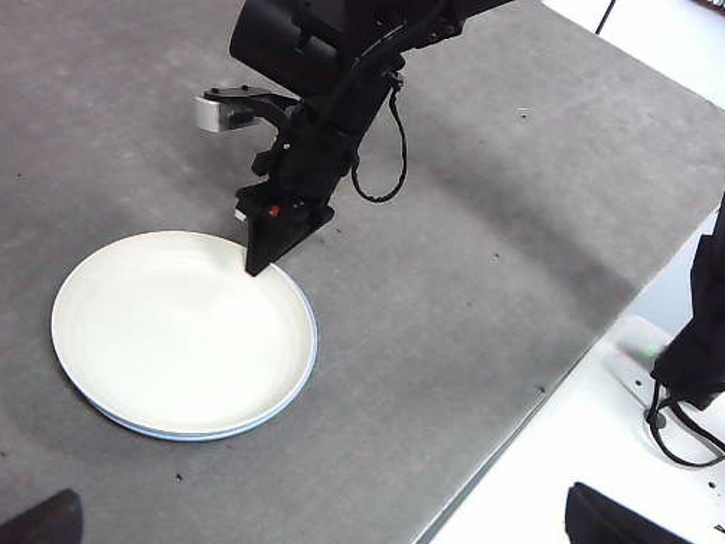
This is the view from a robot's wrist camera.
The white plate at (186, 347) is positioned to the gripper's left.
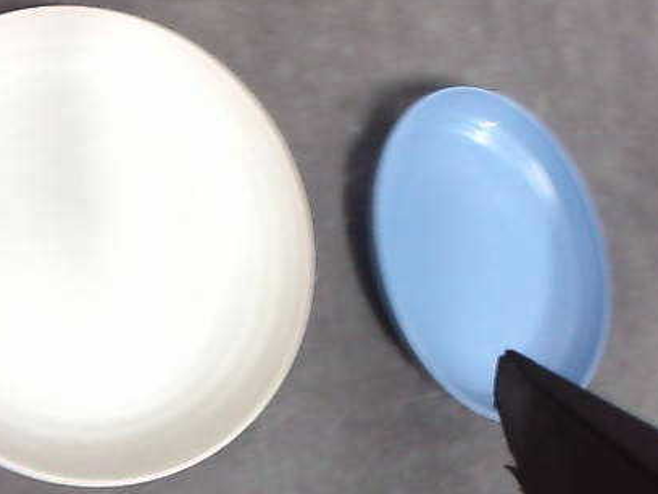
The blue plate at (491, 247) is positioned to the gripper's right.
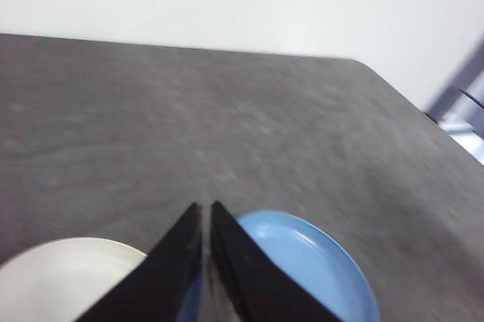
The white plate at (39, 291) is positioned to the gripper's left.
